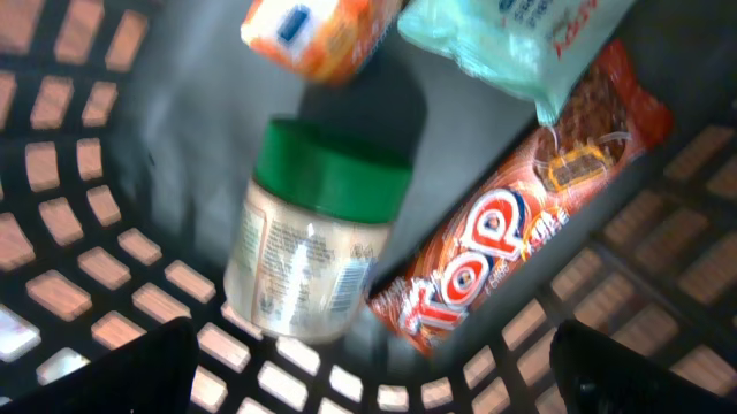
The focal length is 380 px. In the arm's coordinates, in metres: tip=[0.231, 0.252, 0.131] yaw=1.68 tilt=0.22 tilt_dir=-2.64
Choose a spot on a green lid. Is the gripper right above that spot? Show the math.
Green lid: at (331, 174)
Going straight down, the gripper lands at: (381, 254)
Offset right in the picture ≈ -0.018 m
Offset up in the picture ≈ 0.034 m
Picture right, in the arm's axes = (cos(yaw), sin(yaw)) = (cos(1.68), sin(1.68)) = (-0.109, 0.994)
Picture up, in the arm's axes = (-sin(yaw), cos(yaw)) = (-0.994, -0.109)
Move = offset right · picture right + offset up · picture up = -0.018 · (-0.109, 0.994) + 0.034 · (-0.994, -0.109) = (-0.032, -0.022) m
Target = tip + move = (0.231, 0.252) + (-0.032, -0.022) = (0.199, 0.230) m
Length of the move = √((-0.032)² + (-0.022)²) = 0.039 m
Lined up (within 0.02 m)? 0.039 ≥ 0.02, so no
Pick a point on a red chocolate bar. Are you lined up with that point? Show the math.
Red chocolate bar: at (564, 165)
Going straight down, the gripper lands at: (381, 254)
Offset right in the picture ≈ 0.081 m
Offset up in the picture ≈ 0.033 m
Picture right, in the arm's axes = (cos(yaw), sin(yaw)) = (cos(1.68), sin(1.68)) = (-0.109, 0.994)
Picture up, in the arm's axes = (-sin(yaw), cos(yaw)) = (-0.994, -0.109)
Move = offset right · picture right + offset up · picture up = 0.081 · (-0.109, 0.994) + 0.033 · (-0.994, -0.109) = (-0.042, 0.077) m
Target = tip + move = (0.231, 0.252) + (-0.042, 0.077) = (0.189, 0.329) m
Length of the move = √((-0.042)² + 0.077²) = 0.088 m
Lined up (within 0.02 m)? 0.088 ≥ 0.02, so no
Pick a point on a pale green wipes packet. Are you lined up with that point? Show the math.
Pale green wipes packet: at (523, 44)
Going straight down, the gripper lands at: (381, 254)
Offset right in the picture ≈ 0.055 m
Offset up in the picture ≈ 0.085 m
Picture right, in the arm's axes = (cos(yaw), sin(yaw)) = (cos(1.68), sin(1.68)) = (-0.109, 0.994)
Picture up, in the arm's axes = (-sin(yaw), cos(yaw)) = (-0.994, -0.109)
Move = offset right · picture right + offset up · picture up = 0.055 · (-0.109, 0.994) + 0.085 · (-0.994, -0.109) = (-0.090, 0.045) m
Target = tip + move = (0.231, 0.252) + (-0.090, 0.045) = (0.141, 0.297) m
Length of the move = √((-0.090)² + 0.045²) = 0.101 m
Lined up (within 0.02 m)? 0.101 ≥ 0.02, so no
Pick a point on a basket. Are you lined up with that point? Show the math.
Basket: at (111, 262)
Going straight down, the gripper lands at: (381, 254)
Offset right in the picture ≈ -0.130 m
Offset up in the picture ≈ -0.015 m
Picture right, in the arm's axes = (cos(yaw), sin(yaw)) = (cos(1.68), sin(1.68)) = (-0.109, 0.994)
Picture up, in the arm's axes = (-sin(yaw), cos(yaw)) = (-0.994, -0.109)
Move = offset right · picture right + offset up · picture up = -0.130 · (-0.109, 0.994) + (-0.015) · (-0.994, -0.109) = (0.029, -0.128) m
Target = tip + move = (0.231, 0.252) + (0.029, -0.128) = (0.260, 0.124) m
Length of the move = √(0.029² + (-0.128)²) = 0.131 m
Lined up (within 0.02 m)? 0.131 ≥ 0.02, so no
